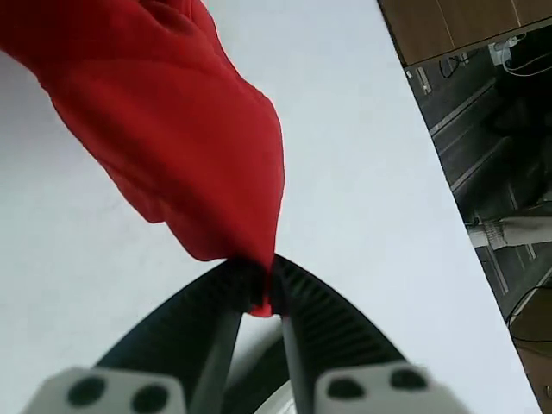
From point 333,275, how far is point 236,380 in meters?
0.123

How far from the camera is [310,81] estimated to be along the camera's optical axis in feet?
1.108

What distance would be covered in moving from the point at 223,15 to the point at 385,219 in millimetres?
235

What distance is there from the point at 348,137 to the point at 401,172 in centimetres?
7.4

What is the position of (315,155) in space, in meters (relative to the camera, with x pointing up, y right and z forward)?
(0.046, 0.028, 0.345)

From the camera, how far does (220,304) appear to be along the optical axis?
0.346 feet

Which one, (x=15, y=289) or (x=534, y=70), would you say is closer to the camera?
(x=15, y=289)

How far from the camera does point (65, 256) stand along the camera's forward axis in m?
0.259

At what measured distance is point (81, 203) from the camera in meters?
0.261

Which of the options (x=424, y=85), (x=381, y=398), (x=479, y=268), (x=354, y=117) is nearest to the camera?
(x=381, y=398)

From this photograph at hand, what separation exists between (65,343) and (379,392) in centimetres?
25.7

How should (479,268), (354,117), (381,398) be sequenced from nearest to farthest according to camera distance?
(381,398), (354,117), (479,268)

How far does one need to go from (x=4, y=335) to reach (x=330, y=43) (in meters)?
0.329

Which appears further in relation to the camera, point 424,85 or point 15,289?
point 424,85

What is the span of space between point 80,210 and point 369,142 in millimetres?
253

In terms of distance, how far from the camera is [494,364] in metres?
0.487

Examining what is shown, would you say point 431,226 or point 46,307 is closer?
point 46,307

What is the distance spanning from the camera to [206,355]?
0.086 m

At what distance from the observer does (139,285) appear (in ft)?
0.923

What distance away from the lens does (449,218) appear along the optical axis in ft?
1.426

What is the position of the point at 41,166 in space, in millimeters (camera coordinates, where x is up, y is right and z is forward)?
(26, -155, 249)

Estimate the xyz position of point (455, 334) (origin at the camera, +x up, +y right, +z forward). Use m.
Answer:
(-0.146, 0.197, 0.448)

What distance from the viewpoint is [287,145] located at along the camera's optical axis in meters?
0.331
